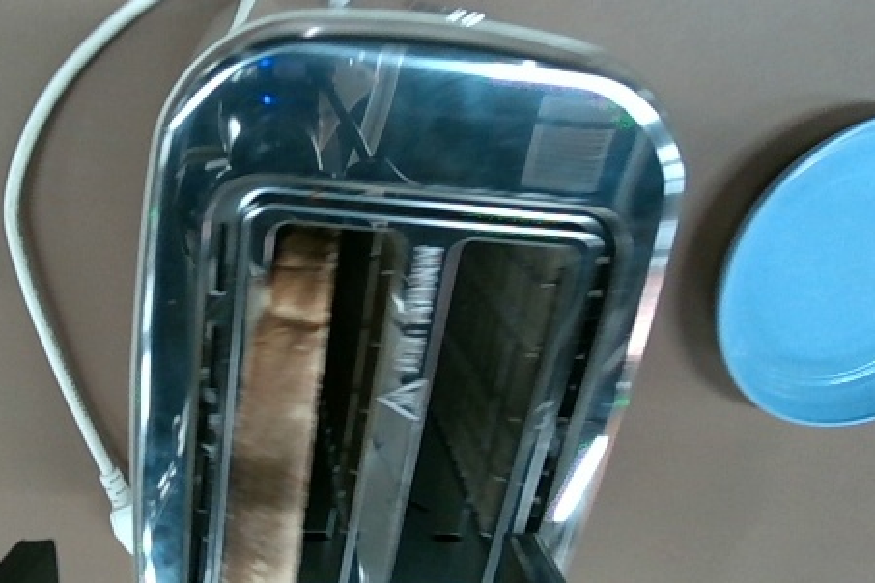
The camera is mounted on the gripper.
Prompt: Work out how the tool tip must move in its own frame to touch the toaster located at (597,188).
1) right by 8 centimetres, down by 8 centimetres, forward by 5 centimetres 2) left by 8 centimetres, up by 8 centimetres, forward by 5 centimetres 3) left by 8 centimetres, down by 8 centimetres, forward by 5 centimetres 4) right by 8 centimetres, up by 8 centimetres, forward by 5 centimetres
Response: 4) right by 8 centimetres, up by 8 centimetres, forward by 5 centimetres

